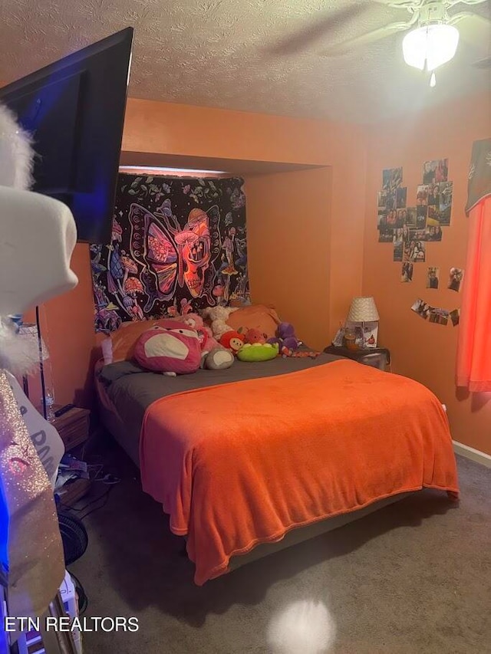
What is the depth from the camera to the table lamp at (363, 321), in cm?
353.5
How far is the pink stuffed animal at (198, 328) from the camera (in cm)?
347.5
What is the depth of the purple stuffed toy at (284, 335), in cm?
362.5
